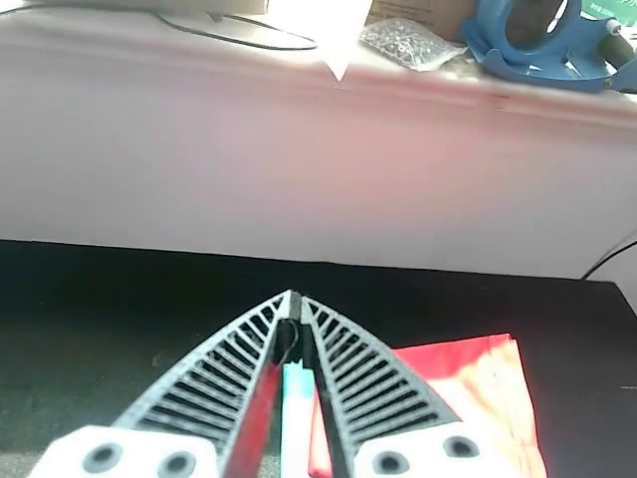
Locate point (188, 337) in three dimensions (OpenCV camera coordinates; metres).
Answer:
(-0.131, 0.110, 0.475)

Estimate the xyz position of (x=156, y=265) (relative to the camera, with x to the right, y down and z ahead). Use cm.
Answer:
(-18.6, 4.0, 53.9)

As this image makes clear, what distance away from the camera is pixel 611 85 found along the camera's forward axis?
42.0 centimetres

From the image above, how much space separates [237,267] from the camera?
55.2cm

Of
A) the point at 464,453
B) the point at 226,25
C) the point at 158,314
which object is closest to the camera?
the point at 464,453

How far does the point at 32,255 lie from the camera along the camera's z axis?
20.71 inches

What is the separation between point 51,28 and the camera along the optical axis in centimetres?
34.1

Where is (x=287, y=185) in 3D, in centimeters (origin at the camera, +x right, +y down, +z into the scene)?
(-2.7, -4.9, 47.5)

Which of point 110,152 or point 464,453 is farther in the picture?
point 110,152

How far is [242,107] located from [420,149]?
179mm

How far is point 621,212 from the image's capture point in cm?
53.0

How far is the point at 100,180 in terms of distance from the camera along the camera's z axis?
457 millimetres

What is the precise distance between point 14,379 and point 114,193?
0.648 feet

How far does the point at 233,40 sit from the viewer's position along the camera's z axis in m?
0.361

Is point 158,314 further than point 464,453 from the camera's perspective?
Yes

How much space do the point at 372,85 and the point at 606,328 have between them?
425 mm

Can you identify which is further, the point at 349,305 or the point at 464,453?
the point at 349,305

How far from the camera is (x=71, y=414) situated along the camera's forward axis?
1.325 ft

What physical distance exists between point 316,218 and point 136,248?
0.223 m

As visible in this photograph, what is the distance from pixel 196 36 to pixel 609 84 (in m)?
0.371

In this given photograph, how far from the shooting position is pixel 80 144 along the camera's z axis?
42.6cm

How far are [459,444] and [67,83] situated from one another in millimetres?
415

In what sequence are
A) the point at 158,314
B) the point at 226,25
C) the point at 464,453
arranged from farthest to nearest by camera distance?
1. the point at 158,314
2. the point at 226,25
3. the point at 464,453
